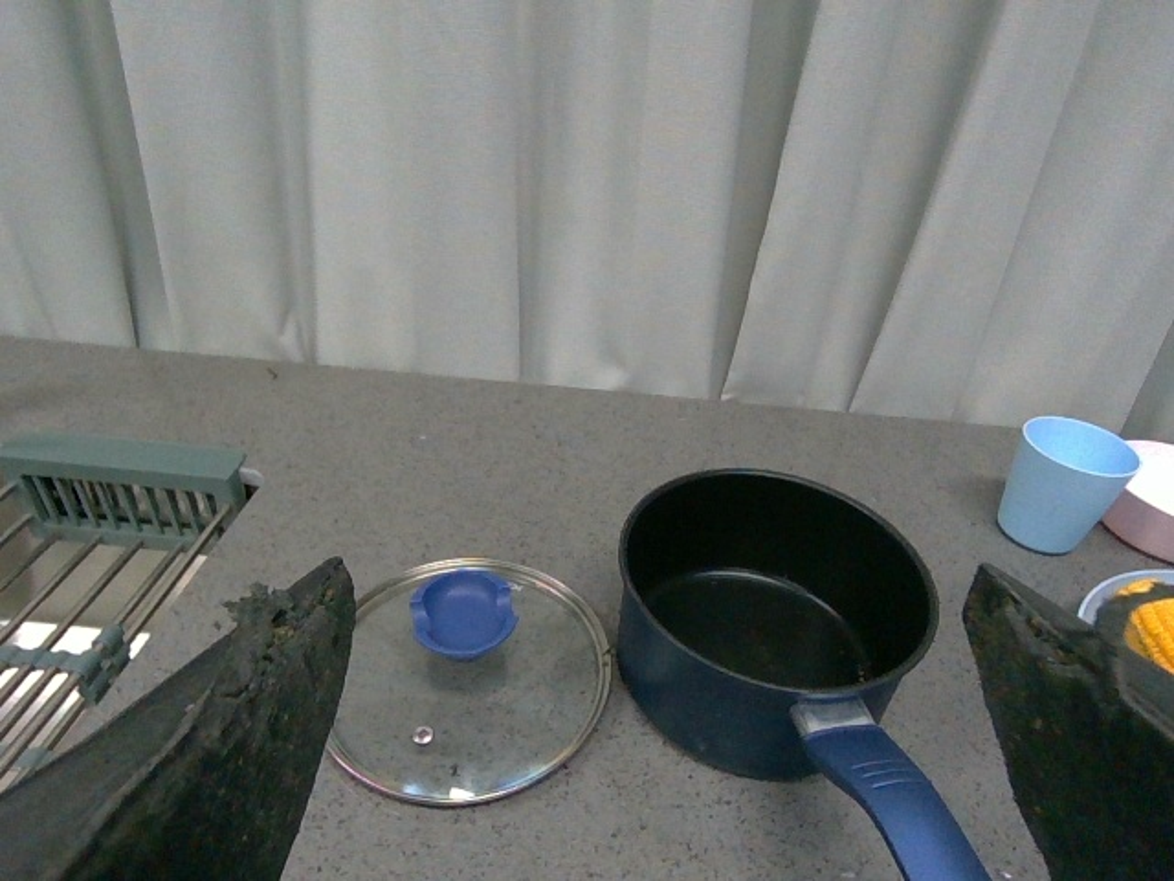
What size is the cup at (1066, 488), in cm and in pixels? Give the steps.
Real size ≈ 10.3 cm
Edges: (1046, 552), (1088, 425)
Size in pixels = √((1088 - 1046)² + (552 - 425)²) = 134 px
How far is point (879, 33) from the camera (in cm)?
52.4
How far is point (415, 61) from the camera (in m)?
0.561
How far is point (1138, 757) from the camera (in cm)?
7.1
